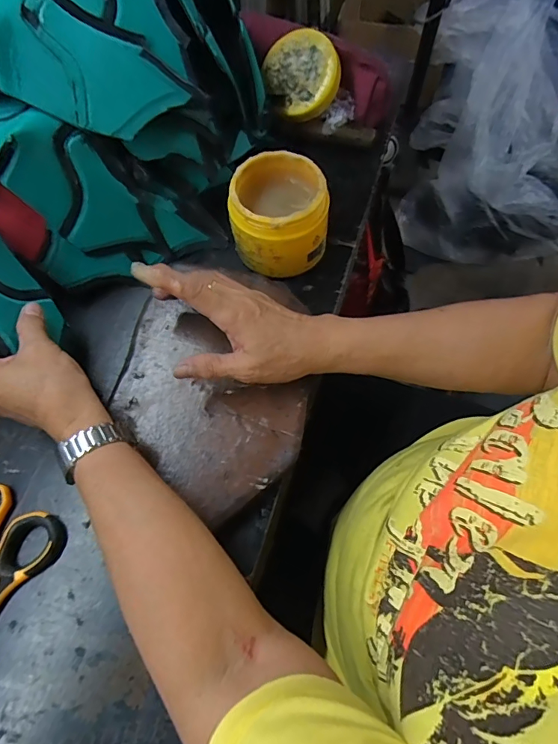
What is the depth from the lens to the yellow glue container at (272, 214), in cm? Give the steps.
Opposite edges: (278, 150), (278, 278)
Real span across the view ≈ 12.8 cm
Span in pixels = 278 - 150 = 128 px
Focal length ≈ 440 px
Distance from the camera = focal length * real span / span in pixels = 440 * 12.8 / 128 = 44.0 cm
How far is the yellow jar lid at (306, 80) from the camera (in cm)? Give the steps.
Opposite edges: (301, 27), (301, 122)
Real span across the view ≈ 10.9 cm
Span in pixels = 122 - 27 = 95 px
Distance from the camera = focal length * real span / span in pixels = 440 * 10.9 / 95 = 50.5 cm
